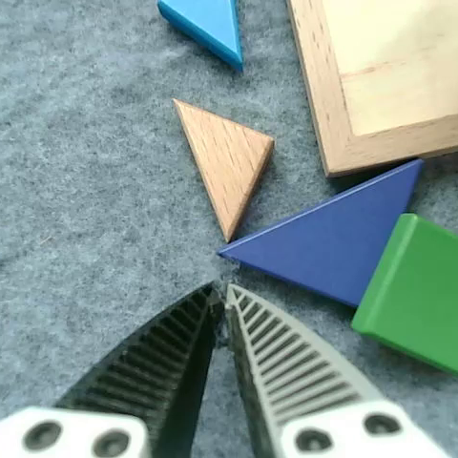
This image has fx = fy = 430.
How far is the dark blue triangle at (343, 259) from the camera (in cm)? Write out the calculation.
True span ≈ 2.9 cm
Edges: (319, 205), (361, 297)
Span in the image = √((361 − 319)² + (297 − 205)²) = 101 px
Distance from the camera = focal length × true span ÷ span in the image = 430 × 2.9 ÷ 101 = 12.3 cm
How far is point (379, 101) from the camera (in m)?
0.13
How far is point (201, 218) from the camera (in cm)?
13.9
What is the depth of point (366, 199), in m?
0.13
